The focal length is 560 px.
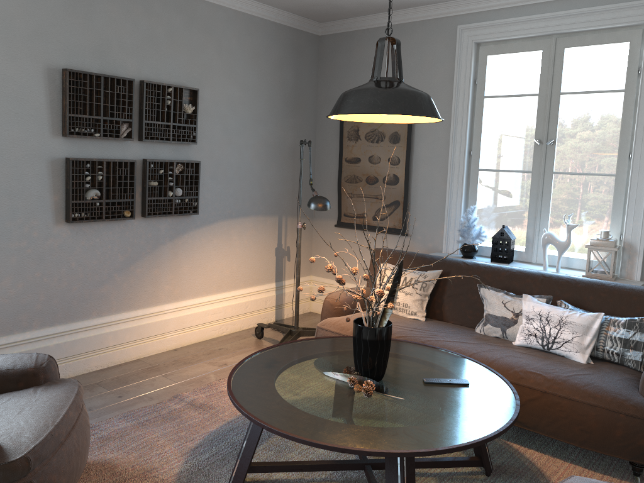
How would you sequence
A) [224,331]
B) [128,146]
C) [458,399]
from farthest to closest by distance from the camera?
1. [224,331]
2. [128,146]
3. [458,399]

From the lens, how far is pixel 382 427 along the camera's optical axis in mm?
2102

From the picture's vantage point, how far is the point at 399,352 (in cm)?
296

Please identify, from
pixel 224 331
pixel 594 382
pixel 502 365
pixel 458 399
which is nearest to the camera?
pixel 458 399

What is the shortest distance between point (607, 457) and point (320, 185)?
11.0 ft

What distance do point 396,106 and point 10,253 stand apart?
2.54 m

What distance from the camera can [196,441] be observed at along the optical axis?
2862mm

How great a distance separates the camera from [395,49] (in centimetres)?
240

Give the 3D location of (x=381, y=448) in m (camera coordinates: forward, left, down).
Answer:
(1.95, -0.21, 0.74)

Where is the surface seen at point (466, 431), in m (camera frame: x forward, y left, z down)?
(2.10, -0.54, 0.73)

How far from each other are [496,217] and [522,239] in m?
0.26

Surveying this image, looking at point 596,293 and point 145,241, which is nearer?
point 596,293

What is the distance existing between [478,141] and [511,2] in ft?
3.32

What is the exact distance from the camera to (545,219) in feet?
13.4

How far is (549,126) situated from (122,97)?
3.00 metres

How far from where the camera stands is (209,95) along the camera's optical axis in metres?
4.35

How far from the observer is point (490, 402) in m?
2.36

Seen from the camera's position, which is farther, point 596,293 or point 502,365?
point 596,293

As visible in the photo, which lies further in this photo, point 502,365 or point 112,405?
point 112,405

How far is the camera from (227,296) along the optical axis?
470cm

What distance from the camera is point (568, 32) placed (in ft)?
12.7

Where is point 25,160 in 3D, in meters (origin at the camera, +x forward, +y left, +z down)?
(3.36, 1.79, -0.47)

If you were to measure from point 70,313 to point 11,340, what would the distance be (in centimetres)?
39
